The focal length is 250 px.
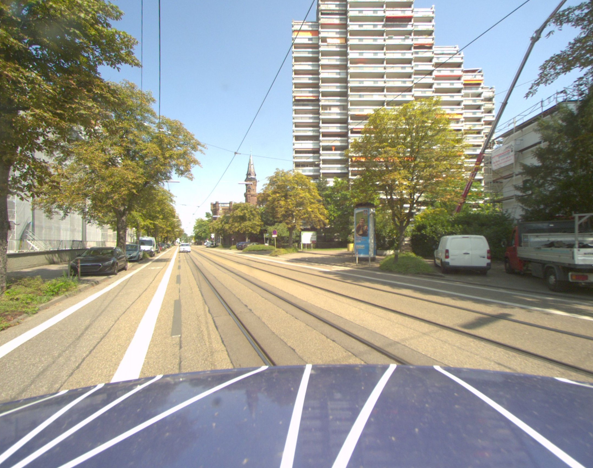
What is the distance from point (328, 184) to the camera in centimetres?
4974

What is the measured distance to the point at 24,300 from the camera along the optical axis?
269 inches

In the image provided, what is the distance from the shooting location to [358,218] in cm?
1788

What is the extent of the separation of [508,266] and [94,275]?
19294mm

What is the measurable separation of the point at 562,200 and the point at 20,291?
20.4 meters

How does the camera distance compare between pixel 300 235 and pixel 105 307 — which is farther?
pixel 300 235

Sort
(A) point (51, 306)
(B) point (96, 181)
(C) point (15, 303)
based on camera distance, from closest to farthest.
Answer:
(C) point (15, 303), (A) point (51, 306), (B) point (96, 181)

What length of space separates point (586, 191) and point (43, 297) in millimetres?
19260

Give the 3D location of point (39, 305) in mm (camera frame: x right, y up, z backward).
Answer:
(-6559, -1842, -6708)

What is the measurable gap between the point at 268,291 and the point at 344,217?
3681 cm

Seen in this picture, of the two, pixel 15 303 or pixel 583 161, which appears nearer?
pixel 15 303

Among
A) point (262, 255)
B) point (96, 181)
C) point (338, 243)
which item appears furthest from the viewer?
point (338, 243)

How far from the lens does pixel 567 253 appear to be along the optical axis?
6.09m

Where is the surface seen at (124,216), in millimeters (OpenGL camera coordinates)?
(-12458, 1257, -18902)

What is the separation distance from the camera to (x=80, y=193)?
14319 mm

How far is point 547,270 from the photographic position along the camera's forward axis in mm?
7352

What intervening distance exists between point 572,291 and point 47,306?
14.9 m

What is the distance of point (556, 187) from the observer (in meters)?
10.8

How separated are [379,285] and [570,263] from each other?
4955 millimetres

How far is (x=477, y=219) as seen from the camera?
18167mm

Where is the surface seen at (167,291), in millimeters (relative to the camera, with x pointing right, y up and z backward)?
(-4452, -1994, -8856)

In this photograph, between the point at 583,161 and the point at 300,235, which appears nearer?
the point at 583,161

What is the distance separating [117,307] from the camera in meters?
6.74
